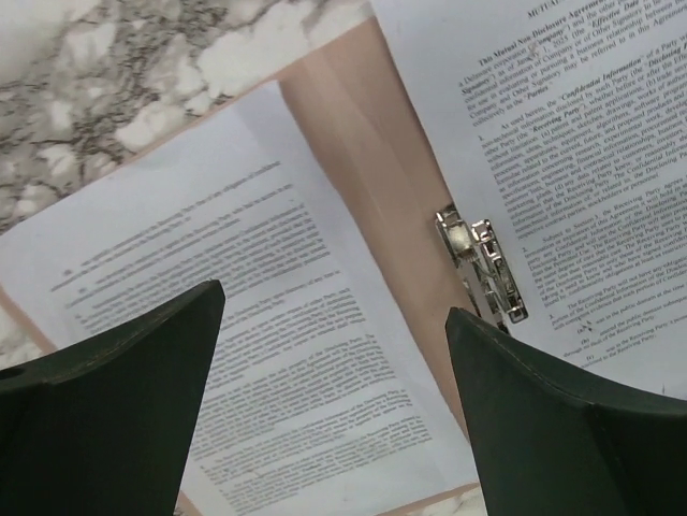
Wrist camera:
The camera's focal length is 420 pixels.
Please report the distance between the fingertips and the sheet at <325, 413>.

16.1 cm

